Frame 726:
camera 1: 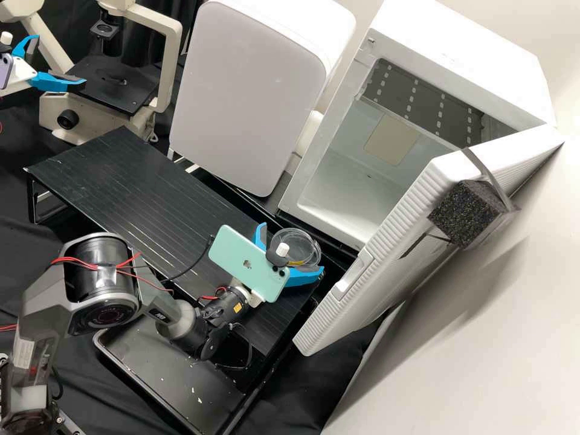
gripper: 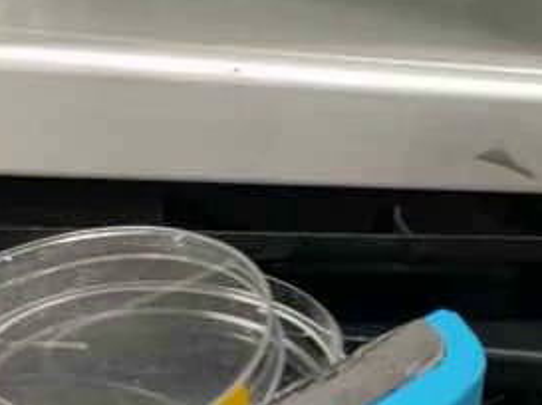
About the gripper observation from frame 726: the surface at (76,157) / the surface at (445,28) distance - 9.9 inches
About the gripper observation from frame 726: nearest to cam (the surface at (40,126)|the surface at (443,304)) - The surface at (40,126)
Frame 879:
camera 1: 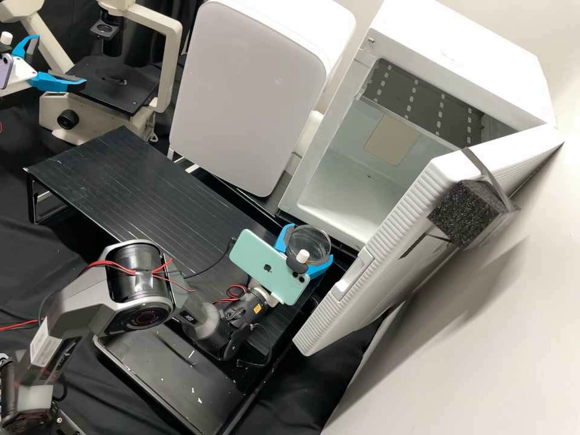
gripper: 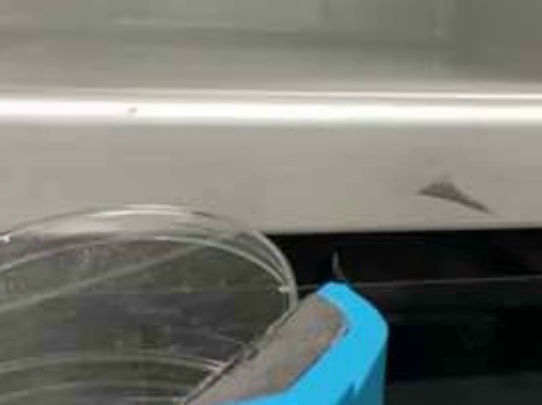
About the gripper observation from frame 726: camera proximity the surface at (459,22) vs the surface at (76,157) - The surface at (76,157)
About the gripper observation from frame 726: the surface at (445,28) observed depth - 17.7 inches
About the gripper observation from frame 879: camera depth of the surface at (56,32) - 19.1 inches
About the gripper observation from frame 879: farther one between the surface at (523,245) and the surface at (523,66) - The surface at (523,66)
